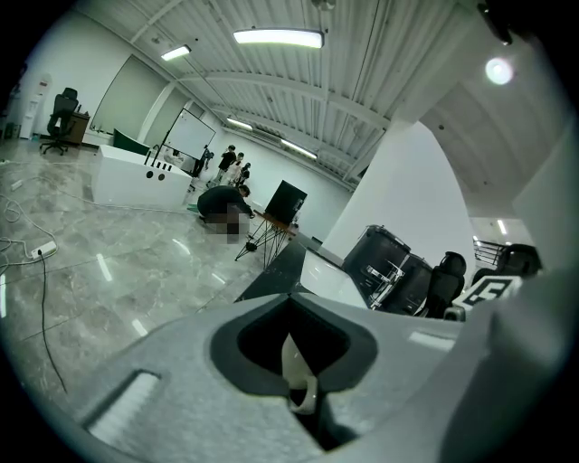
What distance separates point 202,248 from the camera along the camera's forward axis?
1.61 m

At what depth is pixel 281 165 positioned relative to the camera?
4117 mm

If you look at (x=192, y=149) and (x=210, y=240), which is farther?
(x=192, y=149)

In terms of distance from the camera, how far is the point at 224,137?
425.7 cm

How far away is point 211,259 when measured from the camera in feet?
5.00

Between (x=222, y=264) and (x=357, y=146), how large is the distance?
142.23 inches

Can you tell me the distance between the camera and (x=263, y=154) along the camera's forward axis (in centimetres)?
415.5

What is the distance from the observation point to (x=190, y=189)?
3.27m

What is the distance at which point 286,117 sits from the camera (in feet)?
10.09

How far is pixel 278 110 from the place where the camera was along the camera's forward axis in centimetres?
293.7

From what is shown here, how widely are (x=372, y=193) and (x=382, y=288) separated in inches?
45.30

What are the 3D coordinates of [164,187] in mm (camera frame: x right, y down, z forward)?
(-1917, -646, 1612)

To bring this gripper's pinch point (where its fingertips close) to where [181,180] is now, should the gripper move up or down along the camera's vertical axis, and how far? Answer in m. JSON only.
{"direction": "up", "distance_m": 0.875}

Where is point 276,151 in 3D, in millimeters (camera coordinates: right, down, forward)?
(-413, -2547, 4071)

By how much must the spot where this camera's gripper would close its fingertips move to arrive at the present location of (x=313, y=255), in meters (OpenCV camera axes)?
(0.119, 0.081, 0.585)

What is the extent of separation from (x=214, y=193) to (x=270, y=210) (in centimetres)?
97.8

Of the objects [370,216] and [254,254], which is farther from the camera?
[254,254]

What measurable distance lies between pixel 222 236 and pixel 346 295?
2.17 meters

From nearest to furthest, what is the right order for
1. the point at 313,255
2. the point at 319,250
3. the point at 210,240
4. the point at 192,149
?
the point at 313,255 < the point at 319,250 < the point at 210,240 < the point at 192,149

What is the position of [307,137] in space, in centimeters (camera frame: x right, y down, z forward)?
(51.5, -262.9, 345.5)

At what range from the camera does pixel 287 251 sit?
0.49 metres

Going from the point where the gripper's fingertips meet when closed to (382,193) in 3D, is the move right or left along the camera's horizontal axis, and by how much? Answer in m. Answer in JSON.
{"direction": "right", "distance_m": 0.990}

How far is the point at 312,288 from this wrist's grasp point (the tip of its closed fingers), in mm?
271

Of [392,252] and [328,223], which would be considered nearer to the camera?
[392,252]

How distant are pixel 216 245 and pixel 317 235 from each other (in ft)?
9.87

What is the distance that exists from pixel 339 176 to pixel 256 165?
2726 millimetres

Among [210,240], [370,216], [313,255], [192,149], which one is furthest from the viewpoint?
[192,149]
